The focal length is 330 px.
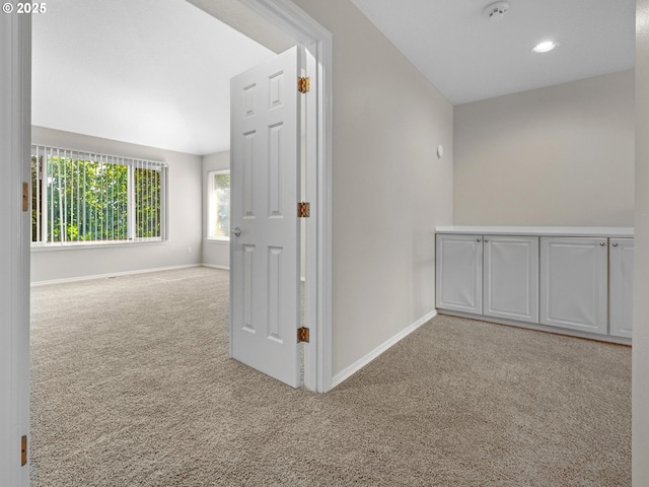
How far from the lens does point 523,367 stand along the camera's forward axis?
2287 mm

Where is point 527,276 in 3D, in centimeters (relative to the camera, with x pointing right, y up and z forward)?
(189, -31, 310)

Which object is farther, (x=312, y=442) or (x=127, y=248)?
(x=127, y=248)

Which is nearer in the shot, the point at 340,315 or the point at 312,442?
the point at 312,442

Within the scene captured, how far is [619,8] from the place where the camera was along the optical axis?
2232mm

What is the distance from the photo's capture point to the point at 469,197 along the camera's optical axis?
3.96 metres

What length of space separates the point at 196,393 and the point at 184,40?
107 inches

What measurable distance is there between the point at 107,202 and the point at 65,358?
4.28 m

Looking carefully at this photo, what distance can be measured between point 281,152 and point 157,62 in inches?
81.7

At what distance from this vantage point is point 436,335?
2926 mm

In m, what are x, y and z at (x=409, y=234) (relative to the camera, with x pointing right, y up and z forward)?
(0.76, 0.08, 2.97)

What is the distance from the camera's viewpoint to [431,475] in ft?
4.24

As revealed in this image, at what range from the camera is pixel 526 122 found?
3.57 meters

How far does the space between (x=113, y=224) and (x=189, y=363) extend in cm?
475

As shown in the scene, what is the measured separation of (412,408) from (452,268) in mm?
2028

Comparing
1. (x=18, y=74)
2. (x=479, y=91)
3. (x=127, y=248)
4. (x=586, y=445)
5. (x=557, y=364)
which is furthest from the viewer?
(x=127, y=248)

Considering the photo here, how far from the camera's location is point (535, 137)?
3.53 metres

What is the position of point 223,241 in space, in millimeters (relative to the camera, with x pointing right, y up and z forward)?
(-2093, 32, 6914)

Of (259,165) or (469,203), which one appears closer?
(259,165)

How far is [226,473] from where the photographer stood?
1.30 meters

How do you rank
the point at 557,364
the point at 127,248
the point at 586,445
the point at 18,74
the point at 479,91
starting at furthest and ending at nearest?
the point at 127,248 → the point at 479,91 → the point at 557,364 → the point at 586,445 → the point at 18,74

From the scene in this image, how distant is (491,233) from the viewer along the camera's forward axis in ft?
10.7

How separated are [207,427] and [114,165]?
5833 mm
